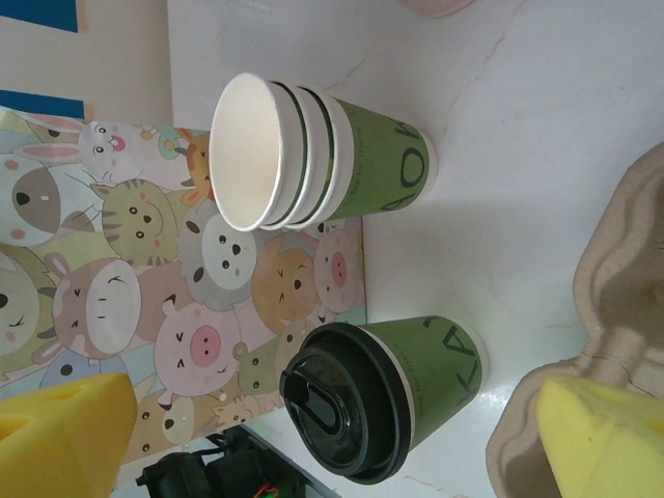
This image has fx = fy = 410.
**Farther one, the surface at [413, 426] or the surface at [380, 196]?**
the surface at [380, 196]

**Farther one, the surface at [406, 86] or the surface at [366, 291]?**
the surface at [366, 291]

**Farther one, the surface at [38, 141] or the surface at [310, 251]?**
the surface at [310, 251]

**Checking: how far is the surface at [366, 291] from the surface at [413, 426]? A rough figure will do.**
7 inches

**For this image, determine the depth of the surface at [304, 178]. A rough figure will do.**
8 inches

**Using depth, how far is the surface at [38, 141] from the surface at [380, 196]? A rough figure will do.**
8 inches

